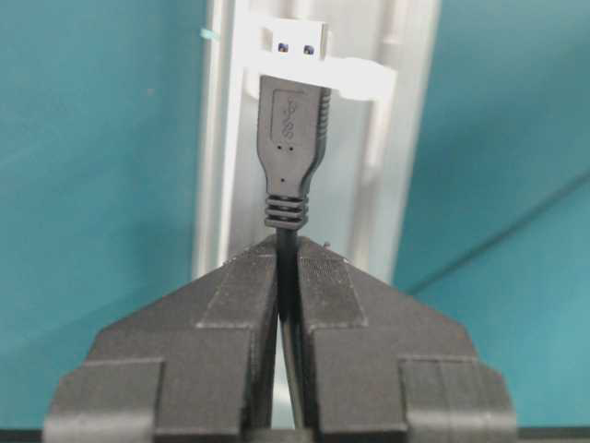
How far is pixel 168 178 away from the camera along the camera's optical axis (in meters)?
0.18

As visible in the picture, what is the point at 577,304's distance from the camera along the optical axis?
0.28 meters

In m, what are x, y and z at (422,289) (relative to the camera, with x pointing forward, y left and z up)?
(0.241, -0.053, -0.024)

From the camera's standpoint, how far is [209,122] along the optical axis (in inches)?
7.05

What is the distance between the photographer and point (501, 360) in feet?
0.90

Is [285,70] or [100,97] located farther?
[100,97]

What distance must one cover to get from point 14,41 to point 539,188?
7.68 inches

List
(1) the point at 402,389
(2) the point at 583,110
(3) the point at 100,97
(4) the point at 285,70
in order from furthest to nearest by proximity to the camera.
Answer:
1. (2) the point at 583,110
2. (3) the point at 100,97
3. (4) the point at 285,70
4. (1) the point at 402,389

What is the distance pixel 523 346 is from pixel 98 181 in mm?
205

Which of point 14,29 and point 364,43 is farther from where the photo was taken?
point 364,43

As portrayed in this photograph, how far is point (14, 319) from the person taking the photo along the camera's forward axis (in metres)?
0.18

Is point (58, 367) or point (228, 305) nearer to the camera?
point (228, 305)

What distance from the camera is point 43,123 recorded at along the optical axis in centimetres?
16.3

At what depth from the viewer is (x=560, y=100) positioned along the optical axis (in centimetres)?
22.7

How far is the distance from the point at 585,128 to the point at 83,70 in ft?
0.62

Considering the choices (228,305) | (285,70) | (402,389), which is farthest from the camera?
(285,70)

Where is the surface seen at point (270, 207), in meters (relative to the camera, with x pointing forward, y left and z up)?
(0.152, 0.005, 0.006)

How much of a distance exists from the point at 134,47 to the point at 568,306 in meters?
0.22

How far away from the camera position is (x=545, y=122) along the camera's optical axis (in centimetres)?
22.8

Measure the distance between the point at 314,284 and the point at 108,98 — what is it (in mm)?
91

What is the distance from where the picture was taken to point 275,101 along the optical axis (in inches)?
5.64

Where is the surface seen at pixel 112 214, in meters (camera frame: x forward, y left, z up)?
(0.180, 0.054, 0.005)
